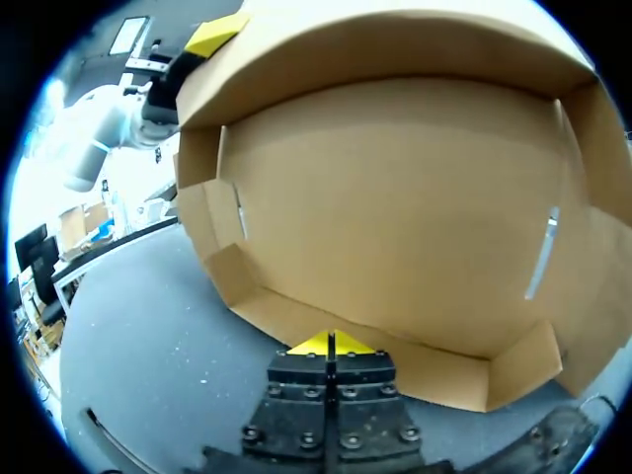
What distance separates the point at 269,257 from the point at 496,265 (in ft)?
0.468

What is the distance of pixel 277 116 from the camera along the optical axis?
10.0 centimetres

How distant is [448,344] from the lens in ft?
0.308

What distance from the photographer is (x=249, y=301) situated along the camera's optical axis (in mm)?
159

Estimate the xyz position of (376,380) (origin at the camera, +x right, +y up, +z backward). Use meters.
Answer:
(0.018, -0.049, -0.067)

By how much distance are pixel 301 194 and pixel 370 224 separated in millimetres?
43

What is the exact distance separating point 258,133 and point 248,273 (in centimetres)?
11.6

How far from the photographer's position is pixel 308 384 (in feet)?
0.218

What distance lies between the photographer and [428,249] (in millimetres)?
83

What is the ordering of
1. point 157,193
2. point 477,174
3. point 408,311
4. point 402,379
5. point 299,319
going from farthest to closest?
point 157,193
point 299,319
point 408,311
point 402,379
point 477,174

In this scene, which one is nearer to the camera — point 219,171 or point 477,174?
point 477,174

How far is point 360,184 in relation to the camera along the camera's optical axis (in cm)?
9.1

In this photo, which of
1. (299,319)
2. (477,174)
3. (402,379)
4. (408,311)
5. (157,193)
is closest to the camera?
(477,174)

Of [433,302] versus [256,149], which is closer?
[433,302]

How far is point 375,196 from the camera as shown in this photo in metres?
0.089

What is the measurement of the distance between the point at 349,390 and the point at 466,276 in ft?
0.220

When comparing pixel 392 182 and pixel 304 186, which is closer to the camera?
pixel 392 182

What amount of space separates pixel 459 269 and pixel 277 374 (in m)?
0.086

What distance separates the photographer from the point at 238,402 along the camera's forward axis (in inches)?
2.97

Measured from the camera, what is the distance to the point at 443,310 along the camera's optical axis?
3.49 inches

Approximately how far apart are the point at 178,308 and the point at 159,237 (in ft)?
1.426

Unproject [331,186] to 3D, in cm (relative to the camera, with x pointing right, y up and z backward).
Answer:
(0.1, 3.3, -10.0)

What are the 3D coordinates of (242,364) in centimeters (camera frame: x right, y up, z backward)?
(-5.1, -6.5, -10.0)
